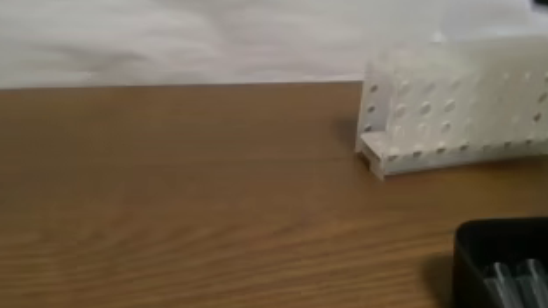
spatial distance the point at <153, 84> to the point at <135, 223> (cm)	25
the point at <270, 296> camera distance (cm)	35
more distant of the point at <48, 128> / the point at <135, 223>	point at <48, 128>
spatial distance the point at <139, 55> to the point at <373, 287> (cm)	37
range to the point at <373, 287> (cm)	37
estimated depth of the point at <139, 55> (cm)	61
estimated depth of the point at <153, 84> (cm)	63
the point at <284, 32> depth estimate (cm)	62
